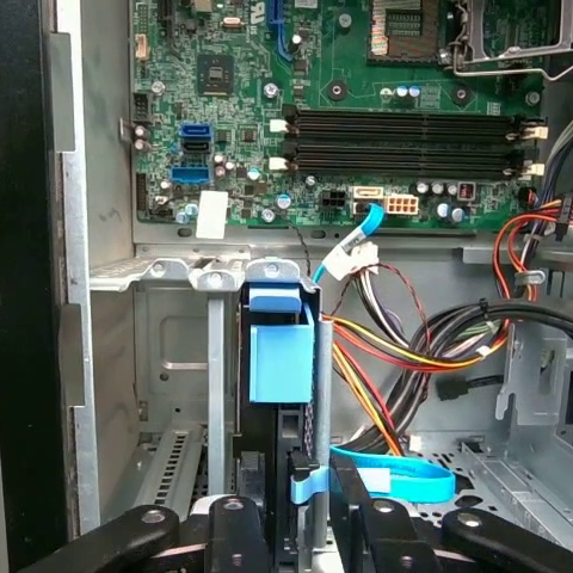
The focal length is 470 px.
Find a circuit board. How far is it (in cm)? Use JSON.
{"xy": [219, 68], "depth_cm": 27.0}
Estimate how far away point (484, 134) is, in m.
0.277
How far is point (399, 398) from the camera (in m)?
0.250
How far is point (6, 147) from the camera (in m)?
0.126
